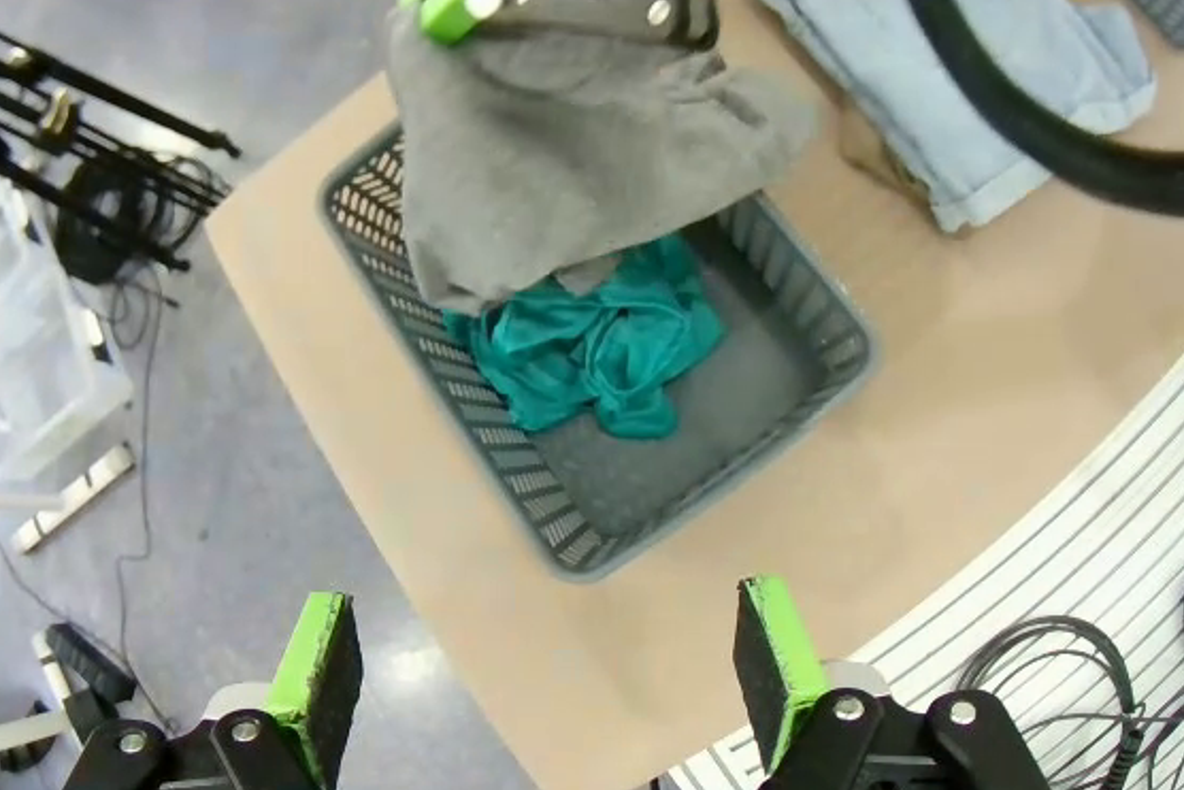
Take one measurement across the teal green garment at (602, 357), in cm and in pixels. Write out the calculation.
Actual span: about 15.4 cm
Endpoints: (503, 393), (716, 318)
Apparent span = sqrt((716 - 503)^2 + (393 - 318)^2) = 226 px
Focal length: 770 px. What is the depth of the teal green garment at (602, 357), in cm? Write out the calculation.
Depth = focal length * actual span / apparent span = 770 * 15.4 / 226 = 52.5 cm
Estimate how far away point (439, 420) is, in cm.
56.2
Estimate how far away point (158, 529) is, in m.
1.543
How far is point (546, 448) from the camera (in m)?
0.547
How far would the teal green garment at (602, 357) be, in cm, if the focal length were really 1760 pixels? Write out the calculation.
Depth = focal length * actual span / apparent span = 1760 * 15.4 / 226 = 119.9 cm
